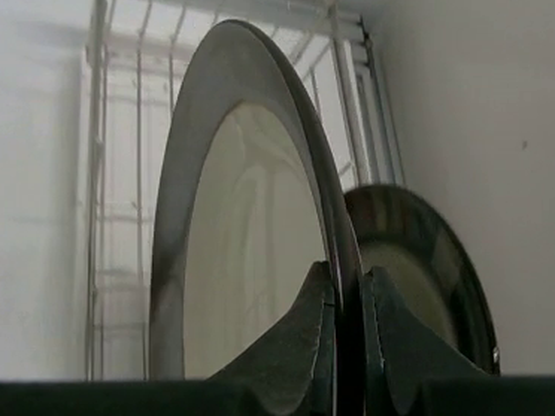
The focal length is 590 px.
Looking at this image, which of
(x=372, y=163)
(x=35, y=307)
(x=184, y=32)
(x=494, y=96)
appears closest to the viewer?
(x=35, y=307)

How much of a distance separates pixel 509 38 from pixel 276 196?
0.389 metres

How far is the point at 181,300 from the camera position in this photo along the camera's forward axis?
10.33 inches

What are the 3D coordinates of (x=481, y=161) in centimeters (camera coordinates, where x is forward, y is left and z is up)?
(52.8, -19.0, 4.3)

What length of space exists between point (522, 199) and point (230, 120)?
34.0cm

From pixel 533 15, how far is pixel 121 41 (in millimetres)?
349

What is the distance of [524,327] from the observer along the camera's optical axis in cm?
46.8

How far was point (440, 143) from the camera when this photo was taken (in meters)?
0.590

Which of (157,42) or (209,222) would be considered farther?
(157,42)

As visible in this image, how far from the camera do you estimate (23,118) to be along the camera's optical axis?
1.603 ft

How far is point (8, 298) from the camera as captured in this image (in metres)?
0.433

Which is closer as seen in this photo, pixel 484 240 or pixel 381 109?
pixel 484 240

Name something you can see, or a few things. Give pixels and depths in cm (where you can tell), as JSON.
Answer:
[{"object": "dark-rimmed cream-centred plate", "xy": [237, 228], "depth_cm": 22.3}, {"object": "white wire dish rack", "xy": [120, 124]}]

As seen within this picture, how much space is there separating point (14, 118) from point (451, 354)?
471 millimetres

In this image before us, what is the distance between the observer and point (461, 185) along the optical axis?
1.819 feet

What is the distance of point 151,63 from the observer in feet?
1.714

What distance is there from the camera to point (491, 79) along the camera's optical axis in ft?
1.694

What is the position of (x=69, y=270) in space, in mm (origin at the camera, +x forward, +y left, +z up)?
(454, 150, -45)
